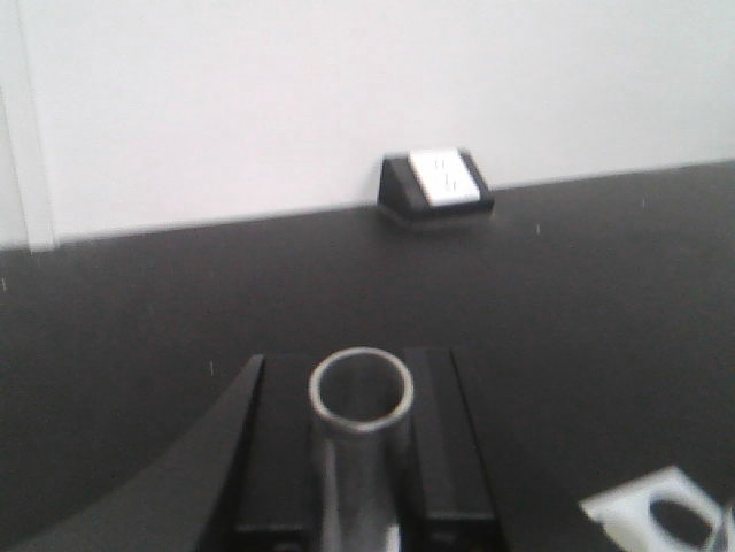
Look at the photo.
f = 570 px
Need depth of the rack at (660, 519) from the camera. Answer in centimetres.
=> 25.7 cm
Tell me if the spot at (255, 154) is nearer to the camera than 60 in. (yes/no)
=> Yes
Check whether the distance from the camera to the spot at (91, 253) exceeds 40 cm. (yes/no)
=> Yes
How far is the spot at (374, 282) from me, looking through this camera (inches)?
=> 24.2 in
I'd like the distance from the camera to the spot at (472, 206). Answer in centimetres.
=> 79.4 cm
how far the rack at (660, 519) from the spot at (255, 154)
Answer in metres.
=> 0.569 m
